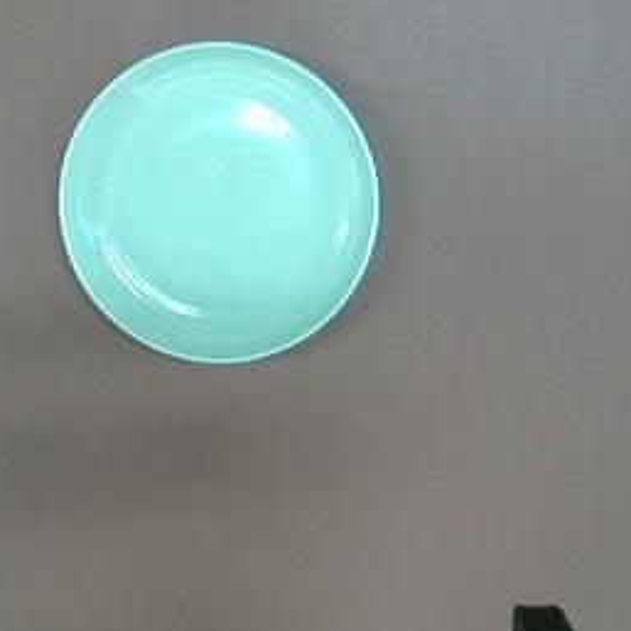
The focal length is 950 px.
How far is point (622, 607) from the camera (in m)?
0.645
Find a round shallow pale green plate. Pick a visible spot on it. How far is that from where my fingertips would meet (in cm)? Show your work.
Where the fingertips would meet: at (232, 624), depth ≈ 16.4 cm
Round shallow pale green plate: at (217, 175), depth ≈ 60.7 cm
Forward = object depth - fingertip depth = 60.7 - 16.4 = 44.3 cm
Right of the fingertips ≈ -3.9 cm
Down from the fingertips ≈ -12.6 cm
Straight-line distance = √(forward² + right² + down²) = √(44.3² + (-3.9)² + (-12.6)²) = 46.2 cm
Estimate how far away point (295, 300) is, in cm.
61.3
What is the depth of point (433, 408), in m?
0.628
